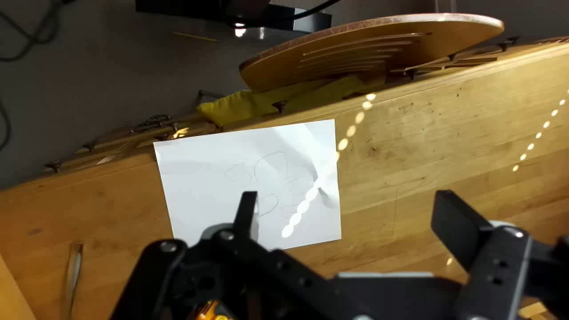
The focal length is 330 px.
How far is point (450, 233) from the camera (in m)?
0.143
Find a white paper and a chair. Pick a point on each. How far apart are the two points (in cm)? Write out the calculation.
White paper: at (249, 173), depth ≈ 51.8 cm
Chair: at (374, 49), depth ≈ 53.8 cm
Offset across the image ≈ 28.9 cm
Depth offset = 53.8 − 51.8 = 2.0 cm
Straight-line distance = √(offset across the image² + depth offset²) = √(28.9² + 2.0²) = 29.0 cm
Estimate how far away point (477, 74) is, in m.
0.548
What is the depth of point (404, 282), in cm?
9.4
